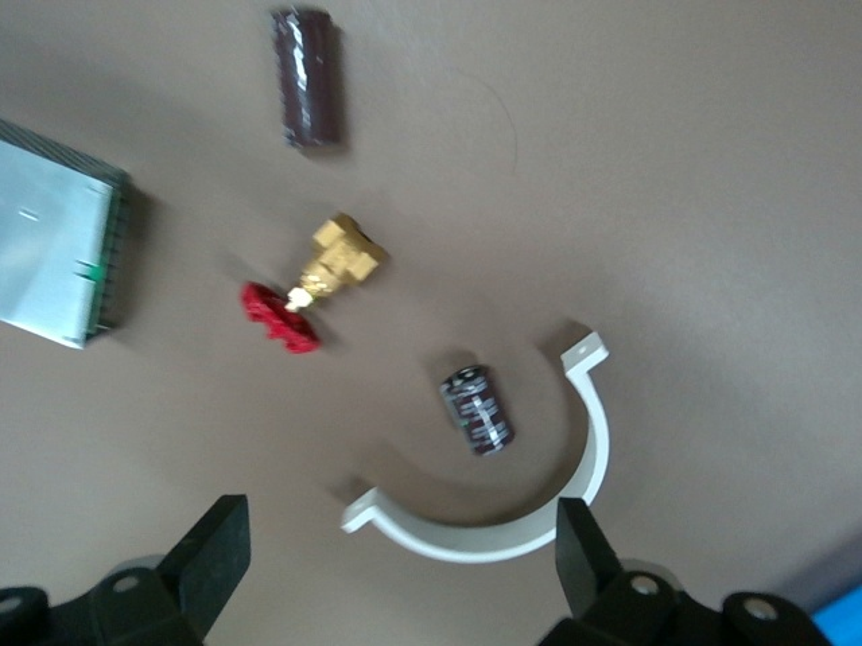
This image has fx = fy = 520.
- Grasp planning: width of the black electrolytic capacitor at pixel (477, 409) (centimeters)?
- 2.9 centimeters
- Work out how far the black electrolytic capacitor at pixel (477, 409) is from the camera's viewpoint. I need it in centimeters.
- 29.9 centimeters
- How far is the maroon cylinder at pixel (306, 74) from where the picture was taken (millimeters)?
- 252 millimeters
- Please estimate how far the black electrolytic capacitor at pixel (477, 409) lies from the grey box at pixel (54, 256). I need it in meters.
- 0.243 meters
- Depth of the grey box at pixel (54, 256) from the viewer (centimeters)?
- 27.4 centimeters
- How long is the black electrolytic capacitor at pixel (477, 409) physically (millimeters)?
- 52 millimeters
